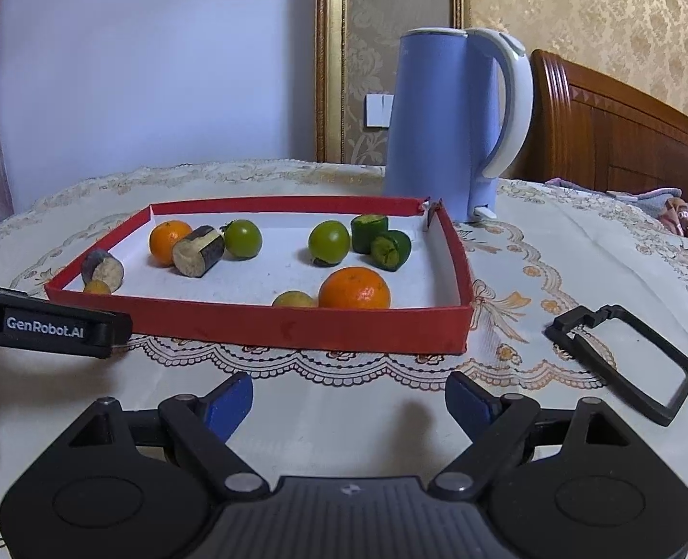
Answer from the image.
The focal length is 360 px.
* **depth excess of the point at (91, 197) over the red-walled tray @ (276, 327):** 36.8 cm
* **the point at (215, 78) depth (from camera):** 86.8 cm
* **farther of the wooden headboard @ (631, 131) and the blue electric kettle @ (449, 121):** the wooden headboard
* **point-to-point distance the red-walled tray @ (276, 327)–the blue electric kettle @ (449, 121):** 29.6 cm
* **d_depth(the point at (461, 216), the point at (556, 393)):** 22.9 cm
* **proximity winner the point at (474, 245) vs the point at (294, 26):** the point at (474, 245)
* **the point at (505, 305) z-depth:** 25.1 cm
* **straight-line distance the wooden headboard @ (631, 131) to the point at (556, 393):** 122.1 cm
